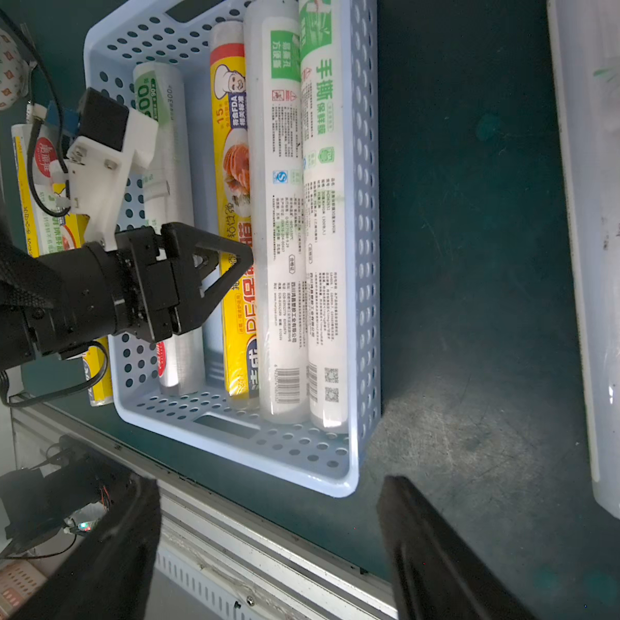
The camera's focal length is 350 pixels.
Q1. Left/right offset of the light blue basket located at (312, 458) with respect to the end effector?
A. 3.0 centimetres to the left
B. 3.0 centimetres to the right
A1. B

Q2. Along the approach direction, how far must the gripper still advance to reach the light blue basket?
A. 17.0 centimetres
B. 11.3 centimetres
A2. B

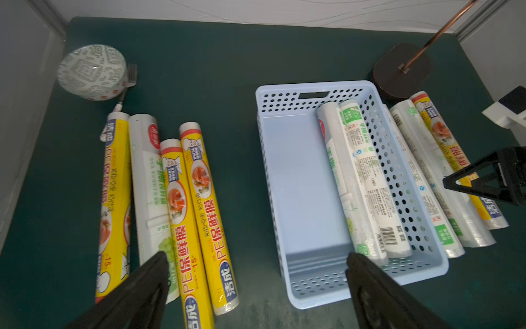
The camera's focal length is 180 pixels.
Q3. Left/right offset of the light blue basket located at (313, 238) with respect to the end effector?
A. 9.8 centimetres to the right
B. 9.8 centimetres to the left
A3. A

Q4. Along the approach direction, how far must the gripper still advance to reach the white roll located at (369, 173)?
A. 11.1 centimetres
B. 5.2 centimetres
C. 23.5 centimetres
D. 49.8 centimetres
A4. C

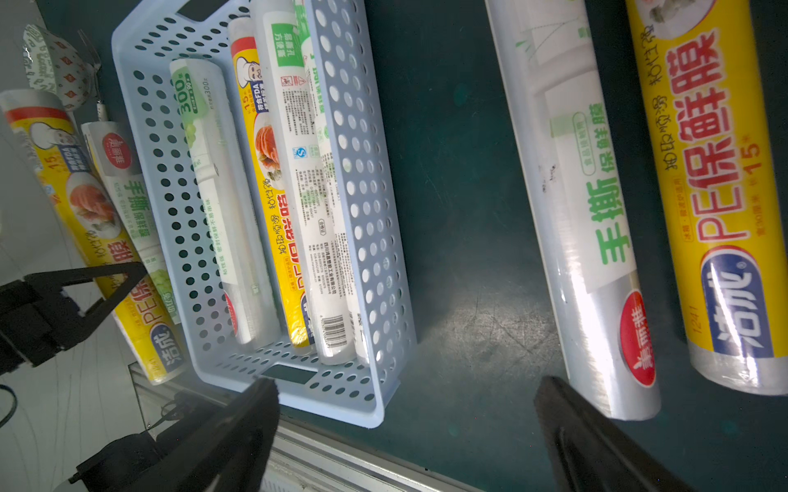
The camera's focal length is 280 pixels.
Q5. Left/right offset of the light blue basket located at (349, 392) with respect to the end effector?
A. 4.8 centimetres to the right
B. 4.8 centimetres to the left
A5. B

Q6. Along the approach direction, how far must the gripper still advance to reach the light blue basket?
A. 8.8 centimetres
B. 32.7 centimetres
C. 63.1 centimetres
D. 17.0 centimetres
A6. A

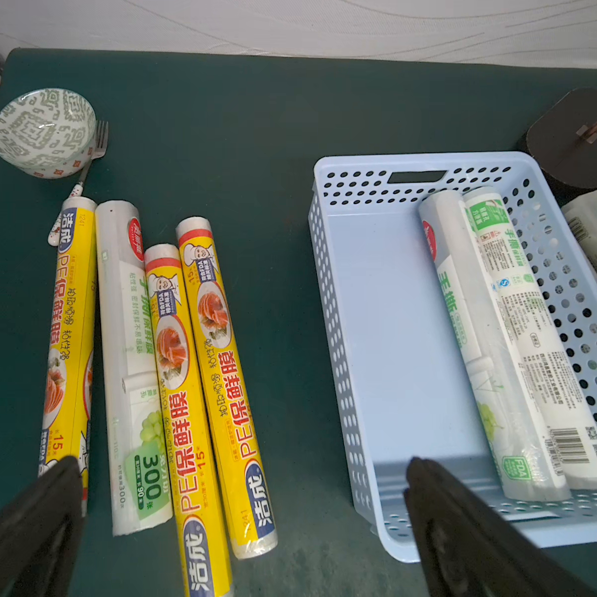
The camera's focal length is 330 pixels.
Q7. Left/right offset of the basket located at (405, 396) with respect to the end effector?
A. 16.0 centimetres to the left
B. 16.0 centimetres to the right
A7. B

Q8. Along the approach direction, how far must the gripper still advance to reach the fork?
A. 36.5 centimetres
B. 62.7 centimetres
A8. A

